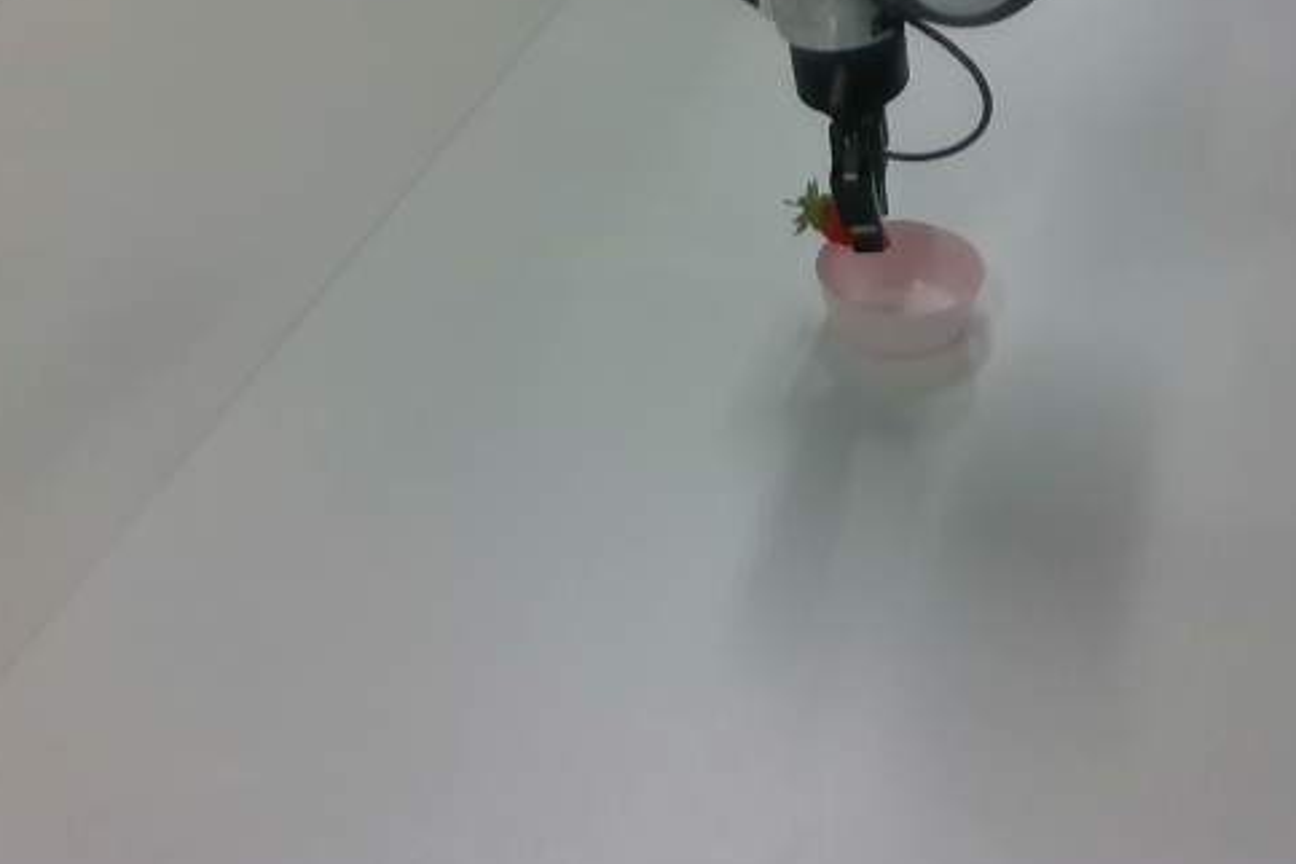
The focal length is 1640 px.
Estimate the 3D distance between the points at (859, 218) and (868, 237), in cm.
3.4
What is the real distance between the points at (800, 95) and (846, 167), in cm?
5.7
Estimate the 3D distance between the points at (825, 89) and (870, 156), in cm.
6.4
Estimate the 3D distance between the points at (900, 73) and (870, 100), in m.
0.027
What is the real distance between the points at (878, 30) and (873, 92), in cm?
4.8
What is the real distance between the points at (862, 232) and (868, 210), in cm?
4.7
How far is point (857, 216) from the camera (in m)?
1.094
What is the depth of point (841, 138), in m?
1.064
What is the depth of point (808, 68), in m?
1.044
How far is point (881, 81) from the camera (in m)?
1.040
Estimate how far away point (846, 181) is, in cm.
105.3
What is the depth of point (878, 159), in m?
1.088
